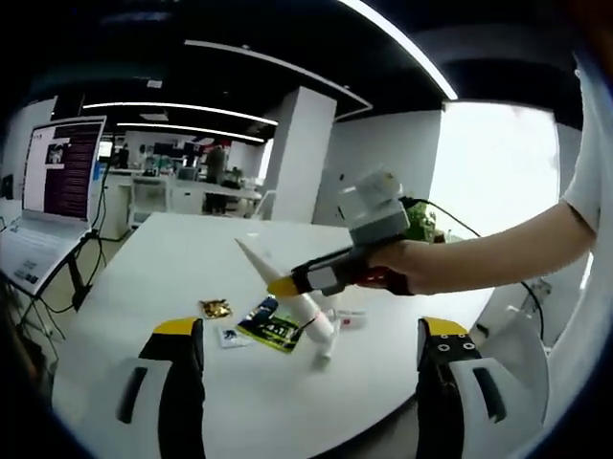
Operator: How far does the surface at (x=431, y=83) lie from the point of view of this shot? Roughly is fine.
Robot: 6 feet
Operator: How much distance separates the camera from the surface at (x=455, y=231)? Roughly is fine.
Robot: 7 feet
Operator: Find the depth of the surface at (x=258, y=118). Roughly is fine.
Robot: 15 feet
Operator: In this picture, how far from the camera is the surface at (x=351, y=166)? Roughly is fine.
Robot: 12 feet
Operator: For this image, determine the depth of the surface at (x=306, y=176). Roughly is fine.
Robot: 10 feet
Operator: How much distance lies between the surface at (x=351, y=166) and the surface at (x=431, y=83), point to point? Roughly is fine.
Robot: 7 feet
